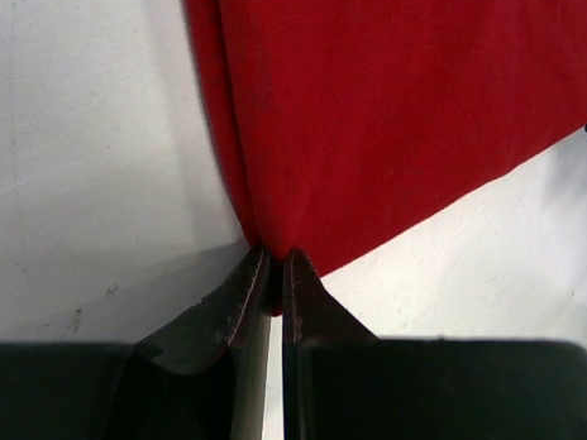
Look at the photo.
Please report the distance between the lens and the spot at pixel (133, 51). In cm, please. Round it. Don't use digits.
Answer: Eleven centimetres
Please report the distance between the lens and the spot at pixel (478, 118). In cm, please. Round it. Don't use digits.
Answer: Twenty centimetres
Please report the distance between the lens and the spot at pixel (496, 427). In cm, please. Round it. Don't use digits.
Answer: Three centimetres
